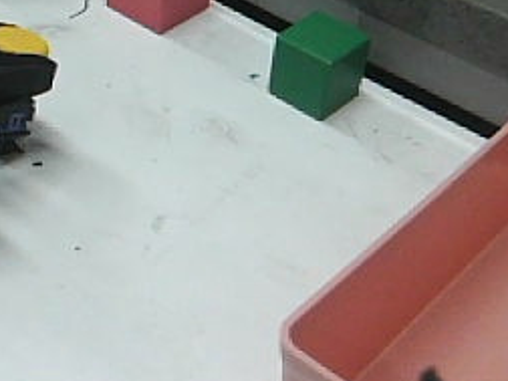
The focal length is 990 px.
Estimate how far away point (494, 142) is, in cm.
52.3
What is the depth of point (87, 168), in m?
0.650
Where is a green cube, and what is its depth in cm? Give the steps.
Location: (321, 53)
Edges: (298, 108), (336, 21)
Size in pixels = sqrt((336 - 298)^2 + (108 - 21)^2) = 95 px
Actual size ≈ 6.5 cm
Distance from the camera = focal length * actual size / size in pixels = 990 * 6.5 / 95 = 67.7 cm
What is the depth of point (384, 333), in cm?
52.9
